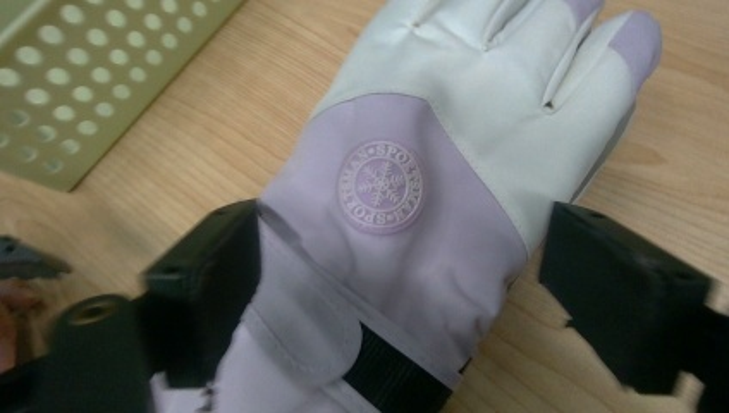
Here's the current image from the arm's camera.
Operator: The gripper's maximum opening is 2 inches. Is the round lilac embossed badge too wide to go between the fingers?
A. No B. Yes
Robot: A
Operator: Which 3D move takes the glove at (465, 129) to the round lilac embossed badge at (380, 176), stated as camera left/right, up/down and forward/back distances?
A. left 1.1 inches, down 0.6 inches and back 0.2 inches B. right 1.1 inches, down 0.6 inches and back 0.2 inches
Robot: A
